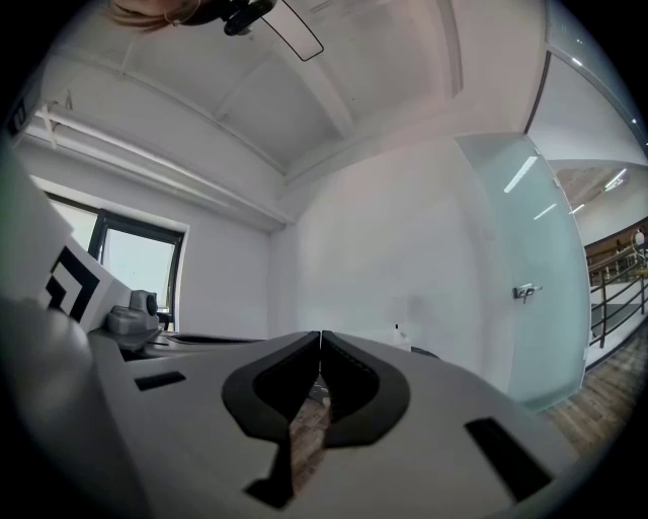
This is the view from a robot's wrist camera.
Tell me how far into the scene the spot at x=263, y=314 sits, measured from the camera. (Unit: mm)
1836 mm or so.

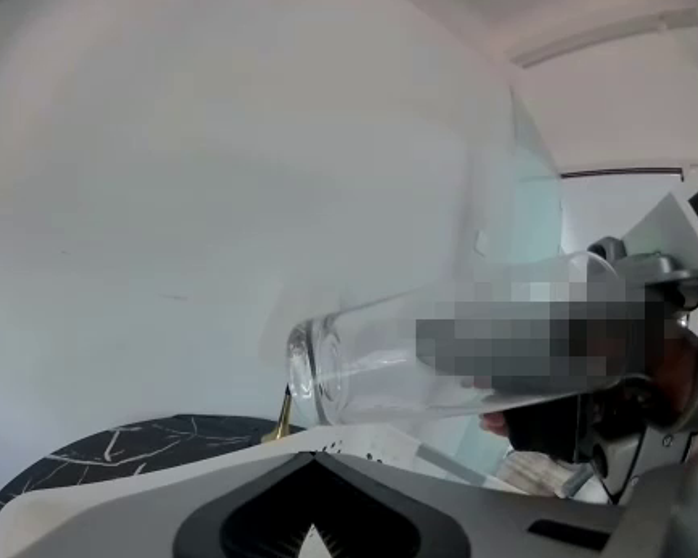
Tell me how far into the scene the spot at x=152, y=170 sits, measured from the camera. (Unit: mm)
431 mm or so.

